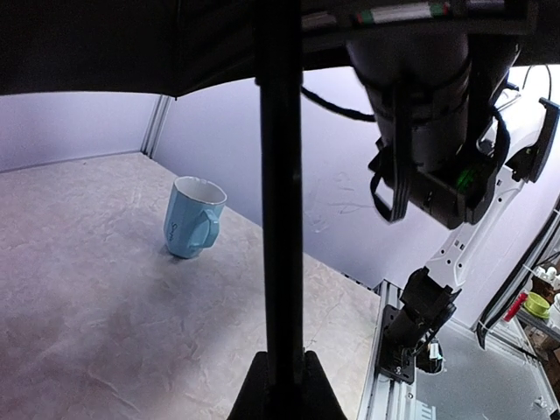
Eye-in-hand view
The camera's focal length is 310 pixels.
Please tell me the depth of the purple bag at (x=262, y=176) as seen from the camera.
I can't see the purple bag here.
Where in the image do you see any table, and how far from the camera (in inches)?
(x=87, y=289), 12.8 inches
